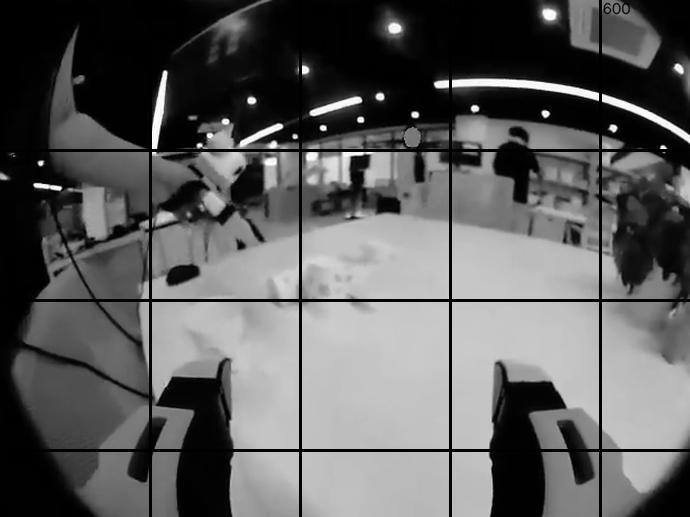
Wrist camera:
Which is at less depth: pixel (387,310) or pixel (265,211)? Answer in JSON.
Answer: {"estimate": "pixel (387,310)"}
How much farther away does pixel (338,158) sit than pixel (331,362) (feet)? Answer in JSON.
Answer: {"estimate_ft": 16.3}
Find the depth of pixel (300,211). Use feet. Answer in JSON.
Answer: {"estimate_ft": 17.6}
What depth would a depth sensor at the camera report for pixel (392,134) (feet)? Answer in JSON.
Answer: {"estimate_ft": 16.6}
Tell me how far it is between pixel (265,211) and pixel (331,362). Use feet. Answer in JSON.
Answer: {"estimate_ft": 18.3}
